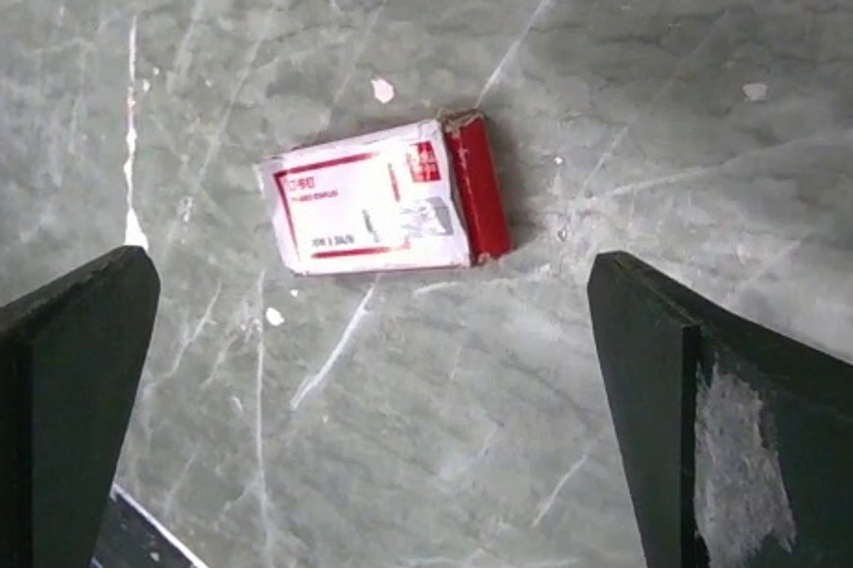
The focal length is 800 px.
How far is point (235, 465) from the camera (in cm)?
30.3
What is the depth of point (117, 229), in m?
0.322
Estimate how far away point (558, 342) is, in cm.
20.2
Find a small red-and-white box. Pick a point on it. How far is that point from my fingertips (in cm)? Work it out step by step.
Where the fingertips would meet: pixel (371, 268), depth ≈ 14.9 cm
Small red-and-white box: pixel (384, 198), depth ≈ 20.8 cm
Forward = object depth − fingertip depth = 20.8 − 14.9 = 5.9 cm
Right of the fingertips ≈ 0.1 cm
Down from the fingertips ≈ -1.1 cm
Distance = √(forward² + right² + down²) = √(5.9² + 0.1² + (-1.1)²) = 6.0 cm
